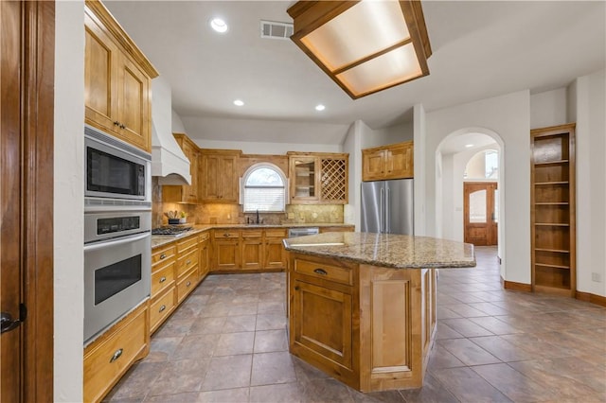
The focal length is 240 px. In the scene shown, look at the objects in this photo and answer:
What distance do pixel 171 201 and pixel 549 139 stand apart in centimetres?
590

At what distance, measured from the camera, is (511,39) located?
2428 millimetres

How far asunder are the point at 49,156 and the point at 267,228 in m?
3.86

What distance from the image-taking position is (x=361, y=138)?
484 centimetres

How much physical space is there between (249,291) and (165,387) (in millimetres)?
1870

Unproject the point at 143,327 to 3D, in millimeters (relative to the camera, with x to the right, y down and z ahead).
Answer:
(-1294, 1025, 1924)

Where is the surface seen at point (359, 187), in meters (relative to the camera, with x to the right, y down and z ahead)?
(1.14, -0.28, 4.82)

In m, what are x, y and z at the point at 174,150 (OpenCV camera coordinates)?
(-1.67, -0.66, 3.09)

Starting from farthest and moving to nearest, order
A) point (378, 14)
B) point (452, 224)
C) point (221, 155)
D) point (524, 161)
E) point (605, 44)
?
point (452, 224) → point (221, 155) → point (524, 161) → point (605, 44) → point (378, 14)

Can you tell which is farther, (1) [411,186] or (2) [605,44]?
(1) [411,186]

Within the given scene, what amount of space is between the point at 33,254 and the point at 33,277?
0.23 ft

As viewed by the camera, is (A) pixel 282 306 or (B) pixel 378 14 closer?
(B) pixel 378 14

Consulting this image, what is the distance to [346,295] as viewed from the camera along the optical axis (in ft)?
5.46

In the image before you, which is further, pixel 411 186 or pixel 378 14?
pixel 411 186

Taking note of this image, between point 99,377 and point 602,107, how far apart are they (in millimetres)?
5801

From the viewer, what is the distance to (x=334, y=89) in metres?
3.46

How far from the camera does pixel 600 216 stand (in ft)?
10.1

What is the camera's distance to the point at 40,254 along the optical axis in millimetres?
711

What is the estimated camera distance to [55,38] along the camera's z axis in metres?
0.76

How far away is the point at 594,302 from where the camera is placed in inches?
120

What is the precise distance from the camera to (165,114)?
3252 mm

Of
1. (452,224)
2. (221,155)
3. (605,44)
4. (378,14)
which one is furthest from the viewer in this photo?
(452,224)

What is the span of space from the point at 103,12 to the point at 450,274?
5.51 metres
